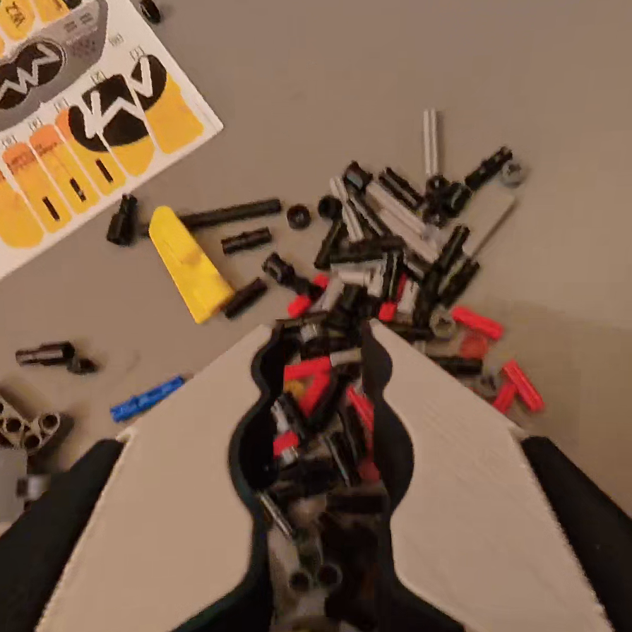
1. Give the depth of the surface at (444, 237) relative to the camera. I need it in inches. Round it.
7 in.
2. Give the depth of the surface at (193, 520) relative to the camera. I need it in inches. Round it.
3 in.
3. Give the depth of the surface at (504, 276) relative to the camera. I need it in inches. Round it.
7 in.
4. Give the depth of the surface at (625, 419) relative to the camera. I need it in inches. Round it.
6 in.
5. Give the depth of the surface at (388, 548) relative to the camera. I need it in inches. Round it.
3 in.
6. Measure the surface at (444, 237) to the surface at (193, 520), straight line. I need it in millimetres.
127 mm.
